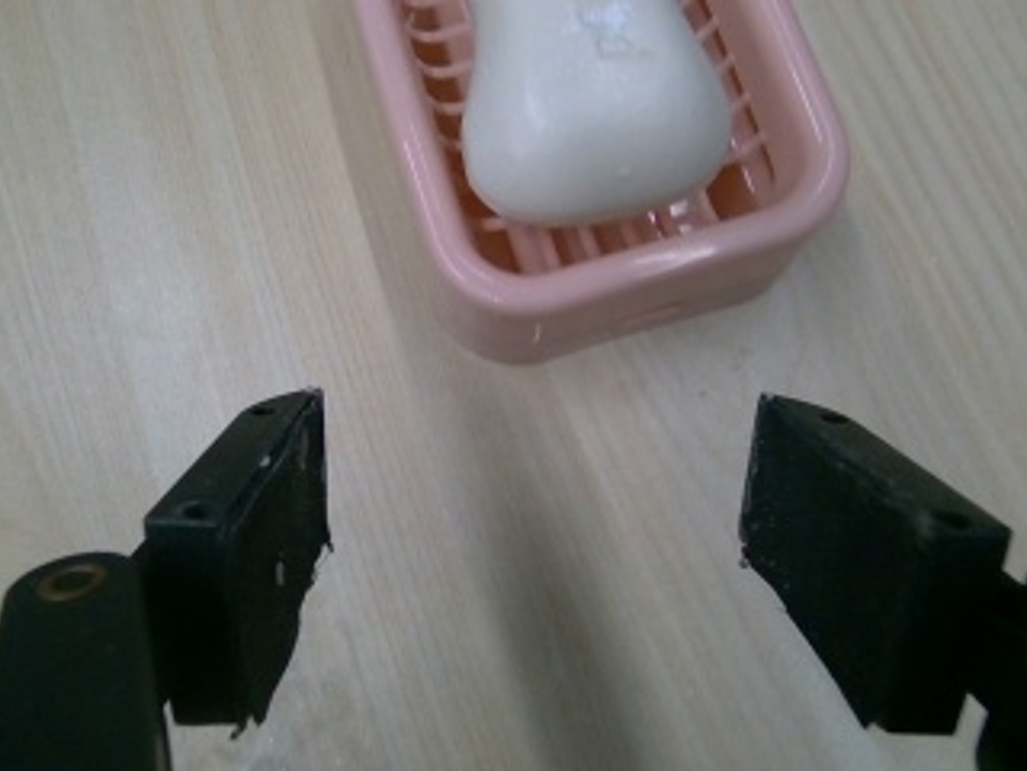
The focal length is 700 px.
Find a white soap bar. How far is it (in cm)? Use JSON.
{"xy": [598, 104], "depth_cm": 12.1}
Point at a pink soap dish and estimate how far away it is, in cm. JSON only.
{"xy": [550, 290], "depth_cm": 13.1}
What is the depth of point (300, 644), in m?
0.151
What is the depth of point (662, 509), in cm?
15.4
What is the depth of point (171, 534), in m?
0.066
